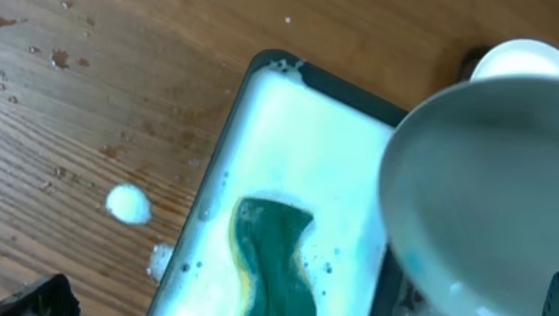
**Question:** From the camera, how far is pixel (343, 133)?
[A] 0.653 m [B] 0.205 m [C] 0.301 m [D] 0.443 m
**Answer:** D

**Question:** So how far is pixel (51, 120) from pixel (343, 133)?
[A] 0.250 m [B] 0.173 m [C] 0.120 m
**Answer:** A

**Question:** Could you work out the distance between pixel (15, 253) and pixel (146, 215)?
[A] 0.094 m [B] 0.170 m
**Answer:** A

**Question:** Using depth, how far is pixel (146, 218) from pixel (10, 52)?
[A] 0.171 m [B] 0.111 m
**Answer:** A

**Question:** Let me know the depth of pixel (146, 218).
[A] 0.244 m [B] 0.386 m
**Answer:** B

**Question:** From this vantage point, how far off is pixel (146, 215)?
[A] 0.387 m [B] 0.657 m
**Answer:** A

